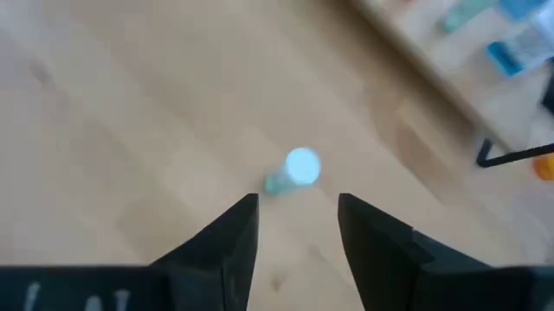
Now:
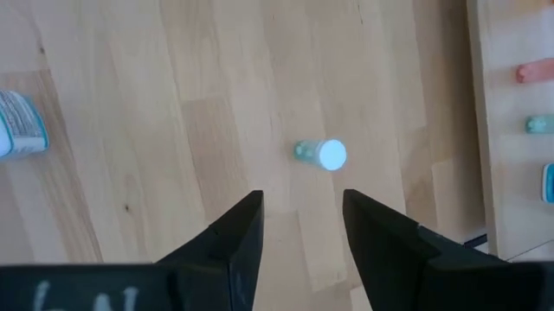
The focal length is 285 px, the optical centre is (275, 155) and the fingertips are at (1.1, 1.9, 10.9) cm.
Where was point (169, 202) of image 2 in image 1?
out of view
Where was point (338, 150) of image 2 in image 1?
[304, 156]
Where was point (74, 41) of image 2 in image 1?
out of view
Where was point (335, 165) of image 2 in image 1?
[313, 174]
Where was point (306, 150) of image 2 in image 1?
[276, 180]
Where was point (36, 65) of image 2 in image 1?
out of view
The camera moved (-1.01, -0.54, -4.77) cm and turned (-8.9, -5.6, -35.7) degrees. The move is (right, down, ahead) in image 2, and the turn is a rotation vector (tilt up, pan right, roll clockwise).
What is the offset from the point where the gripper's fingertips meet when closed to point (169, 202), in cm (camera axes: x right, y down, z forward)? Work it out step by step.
Same point in image 1: out of view, so can't triangulate
Depth ≈ 26.5 cm
Right of the camera = (x − centre x) × depth ÷ focal length = (169 − 275) × 26.5 ÷ 285 = -9.9 cm
Down from the camera = (y − centre y) × depth ÷ focal length = (202 − 155) × 26.5 ÷ 285 = 4.4 cm
Offset = (right, down, depth) − fingertips = (-9.9, 4.4, 26.5) − (1.1, 1.9, 10.9) = (-11.0, 2.5, 15.6) cm
Between the fingers? no
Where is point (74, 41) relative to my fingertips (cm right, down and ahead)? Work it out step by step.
Same point in image 1: out of view, so can't triangulate
Depth ≈ 23.3 cm
Right of the camera ≈ -16.7 cm
Down from the camera ≈ -9.4 cm
Offset = (right, down, depth) − fingertips = (-16.7, -9.4, 23.3) − (1.1, 1.9, 10.9) = (-17.8, -11.3, 12.4) cm
Between the fingers? no
